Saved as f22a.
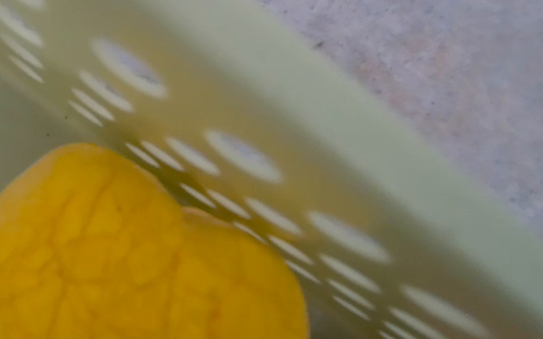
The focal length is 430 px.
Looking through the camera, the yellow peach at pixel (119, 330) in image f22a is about 6 cm away.
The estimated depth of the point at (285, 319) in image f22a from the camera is 7 cm.
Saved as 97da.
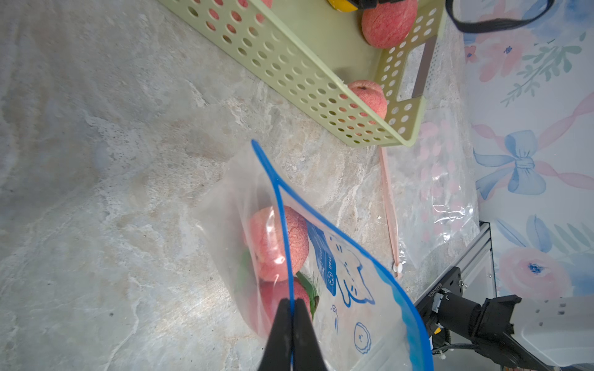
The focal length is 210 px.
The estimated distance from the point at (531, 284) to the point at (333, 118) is 70 cm.
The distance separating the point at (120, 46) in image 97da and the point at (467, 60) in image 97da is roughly 68 cm.
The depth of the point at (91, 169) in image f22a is 6 cm.
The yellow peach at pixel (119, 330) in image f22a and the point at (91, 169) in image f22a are 2 cm apart.
